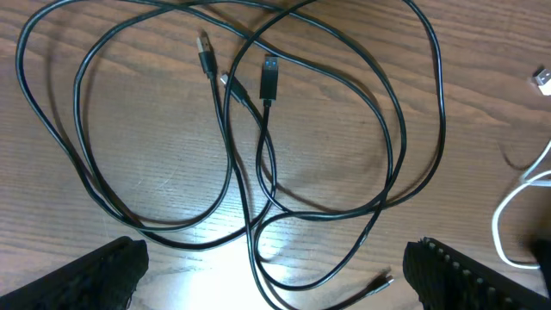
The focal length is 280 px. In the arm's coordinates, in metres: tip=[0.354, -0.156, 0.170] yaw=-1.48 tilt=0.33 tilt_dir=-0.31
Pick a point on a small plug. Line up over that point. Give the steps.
Small plug: pixel (207, 58)
Spot straight below the gripper: (252, 161)
Gap right in the picture ~ -0.039 m
Gap up in the picture ~ 0.093 m
Picture right, in the arm's axes = (cos(yaw), sin(yaw)) = (cos(-1.48), sin(-1.48)) = (0.091, -0.996)
Picture up, in the arm's axes = (-sin(yaw), cos(yaw)) = (0.996, 0.091)
Move = gap right * picture right + gap up * picture up = -0.039 * (0.091, -0.996) + 0.093 * (0.996, 0.091) = (0.089, 0.047) m
Target = tip + move = (0.354, -0.156) + (0.089, 0.047) = (0.443, -0.109) m
Distance to move = sqrt(0.089**2 + 0.047**2) = 0.101 m
Lined up before the move (within 0.02 m)? 0.101 >= 0.02, so no
